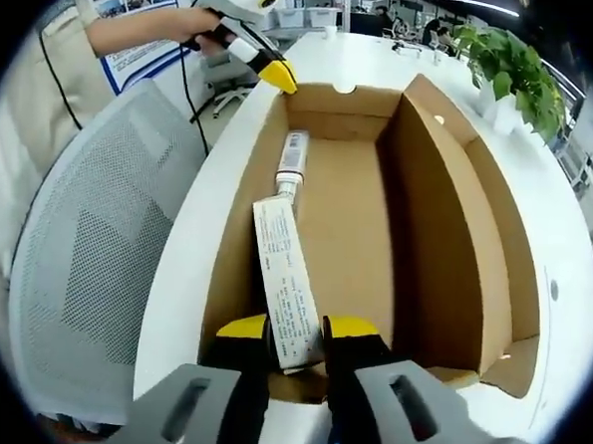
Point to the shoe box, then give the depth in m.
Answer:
(445, 218), 0.130 m

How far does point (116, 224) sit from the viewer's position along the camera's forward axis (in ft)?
0.627

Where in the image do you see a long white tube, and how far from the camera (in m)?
[293, 156], 0.227 m

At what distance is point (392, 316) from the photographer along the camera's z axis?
6.16 inches

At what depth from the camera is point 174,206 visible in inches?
10.81

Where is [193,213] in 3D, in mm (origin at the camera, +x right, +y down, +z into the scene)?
(-125, -11, 234)

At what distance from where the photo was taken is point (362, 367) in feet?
0.196

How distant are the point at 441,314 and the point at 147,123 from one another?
0.381m

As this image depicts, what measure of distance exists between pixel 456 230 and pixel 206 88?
2.358 metres

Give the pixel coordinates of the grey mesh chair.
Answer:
(87,258)

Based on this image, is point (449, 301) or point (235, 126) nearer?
point (449, 301)

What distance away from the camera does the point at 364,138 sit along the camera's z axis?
0.882ft

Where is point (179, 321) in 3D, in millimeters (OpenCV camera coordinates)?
(-116, 98, 168)

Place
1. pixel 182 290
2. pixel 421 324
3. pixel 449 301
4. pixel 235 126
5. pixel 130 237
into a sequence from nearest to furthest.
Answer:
pixel 449 301
pixel 421 324
pixel 182 290
pixel 130 237
pixel 235 126

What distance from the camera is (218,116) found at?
1.792 m

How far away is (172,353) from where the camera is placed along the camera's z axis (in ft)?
0.490

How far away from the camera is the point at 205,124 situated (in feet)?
5.713

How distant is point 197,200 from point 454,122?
375 millimetres

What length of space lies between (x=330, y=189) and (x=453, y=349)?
0.646 feet

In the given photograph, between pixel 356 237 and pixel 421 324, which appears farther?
pixel 356 237
